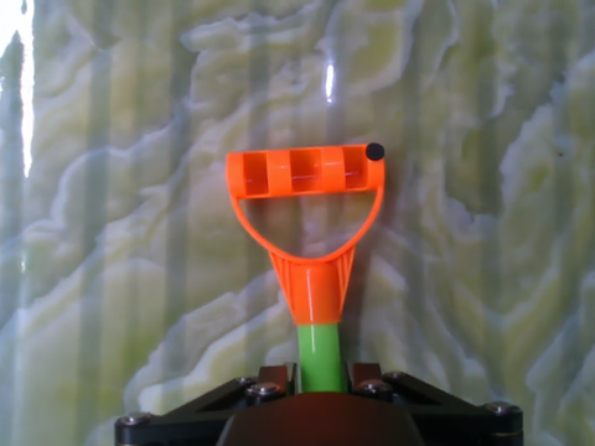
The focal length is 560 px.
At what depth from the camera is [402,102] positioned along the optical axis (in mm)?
290

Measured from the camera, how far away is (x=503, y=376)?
277mm

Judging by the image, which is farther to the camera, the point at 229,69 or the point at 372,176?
the point at 229,69

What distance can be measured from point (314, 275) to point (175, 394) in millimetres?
94

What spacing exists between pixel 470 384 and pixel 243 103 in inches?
7.21

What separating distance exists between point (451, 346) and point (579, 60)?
167 mm

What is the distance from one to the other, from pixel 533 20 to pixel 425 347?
183 millimetres

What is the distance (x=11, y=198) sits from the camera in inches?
11.26

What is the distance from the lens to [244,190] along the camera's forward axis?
0.27 m

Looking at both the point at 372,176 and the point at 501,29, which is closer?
the point at 372,176

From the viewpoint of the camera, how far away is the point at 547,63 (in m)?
0.29

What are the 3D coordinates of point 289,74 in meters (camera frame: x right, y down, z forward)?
(-0.004, -0.077, 0.292)

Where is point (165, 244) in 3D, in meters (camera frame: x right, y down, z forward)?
(-0.066, 0.011, 0.284)

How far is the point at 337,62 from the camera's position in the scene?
0.29m

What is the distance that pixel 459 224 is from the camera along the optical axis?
0.934ft

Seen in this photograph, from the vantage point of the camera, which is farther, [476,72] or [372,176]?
[476,72]

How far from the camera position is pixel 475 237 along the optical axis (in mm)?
284

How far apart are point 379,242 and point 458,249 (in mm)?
40

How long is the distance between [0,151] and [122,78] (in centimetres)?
6.9

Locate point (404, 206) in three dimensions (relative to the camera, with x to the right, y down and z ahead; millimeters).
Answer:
(55, -9, 285)

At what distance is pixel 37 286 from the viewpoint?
282mm
